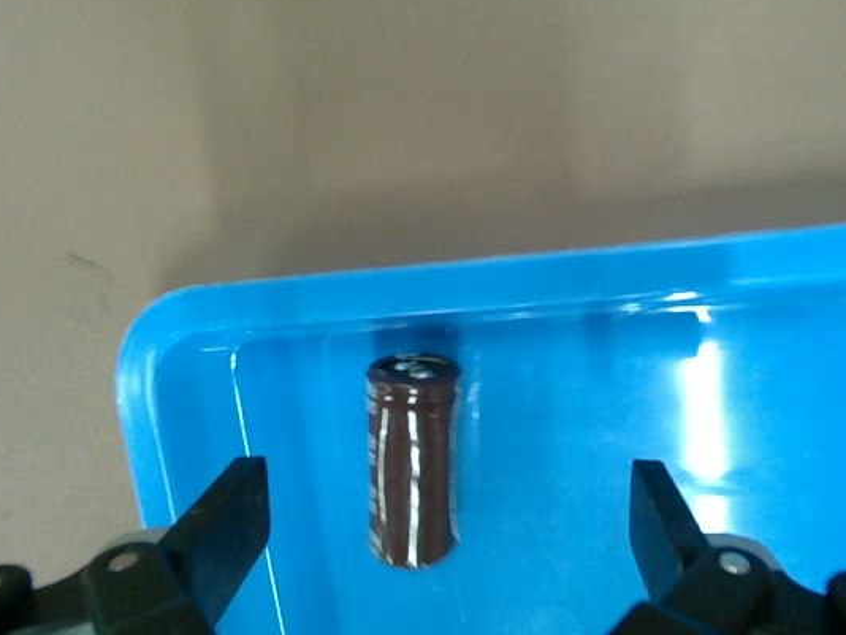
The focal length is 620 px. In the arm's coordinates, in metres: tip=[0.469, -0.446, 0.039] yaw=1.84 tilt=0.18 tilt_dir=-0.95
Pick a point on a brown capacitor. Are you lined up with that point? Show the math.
Brown capacitor: pixel (412, 463)
Where the gripper would land: (479, 425)
Gap right in the image ~ -0.016 m
Gap up in the image ~ -0.003 m
Image right, in the arm's axes = (cos(yaw), sin(yaw)) = (cos(1.84), sin(1.84)) = (-0.266, 0.964)
Image up, in the arm's axes = (-sin(yaw), cos(yaw)) = (-0.964, -0.266)
Move = gap right * image right + gap up * image up = -0.016 * (-0.266, 0.964) + (-0.003) * (-0.964, -0.266) = (0.007, -0.015) m
New position = tip + move = (0.469, -0.446) + (0.007, -0.015) = (0.476, -0.461) m
Length of the move = sqrt(0.007**2 + (-0.015)**2) = 0.017 m
Lined up (within 0.02 m)? 0.017 < 0.02, so yes
